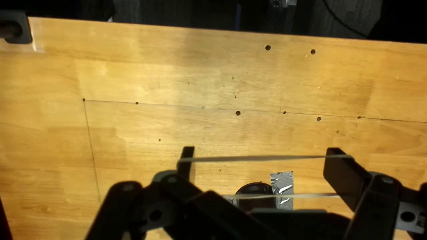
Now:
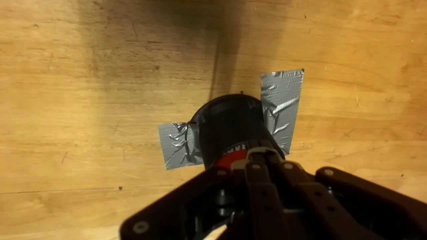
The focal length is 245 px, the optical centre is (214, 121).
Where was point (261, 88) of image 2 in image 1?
[271, 180]
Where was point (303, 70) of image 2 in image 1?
[292, 171]
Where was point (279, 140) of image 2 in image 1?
[285, 207]
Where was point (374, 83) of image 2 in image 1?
hidden
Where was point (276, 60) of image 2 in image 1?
[277, 167]
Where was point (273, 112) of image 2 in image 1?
[278, 191]
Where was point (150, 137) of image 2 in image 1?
hidden
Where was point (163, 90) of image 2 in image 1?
[222, 179]
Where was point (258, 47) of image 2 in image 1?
[267, 161]
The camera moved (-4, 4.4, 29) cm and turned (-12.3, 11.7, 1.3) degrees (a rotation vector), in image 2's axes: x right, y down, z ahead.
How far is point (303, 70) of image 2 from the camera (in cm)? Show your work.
Same point in image 1: (292, 171)
Lens distortion: small
Without the rotation = (292, 171) rotated by (12.3, -11.7, -1.3) degrees = (239, 115)
Shift in x = 239 − 303 = -64 px
Pixels from centre = 239 − 214 = 25 px
Depth = (focal length × move right − pixels from centre × move ahead) / shift = (245 × (-4) − 25 × 29) / (-64) = (-980 − 725) / (-64) = -1705 / (-64) = 26.6 cm
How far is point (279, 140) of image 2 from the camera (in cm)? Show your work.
Same point in image 1: (285, 207)
Lens distortion: small
Without the rotation = (285, 207) rotated by (12.3, -11.7, -1.3) degrees = (232, 148)
Shift in x = 232 − 279 = -47 px
Pixels from centre = 232 − 214 = 18 px
Depth = (focal length × move right − pixels from centre × move ahead) / shift = (245 × (-4) − 18 × 29) / (-47) = (-980 − 522) / (-47) = -1502 / (-47) = 32.0 cm
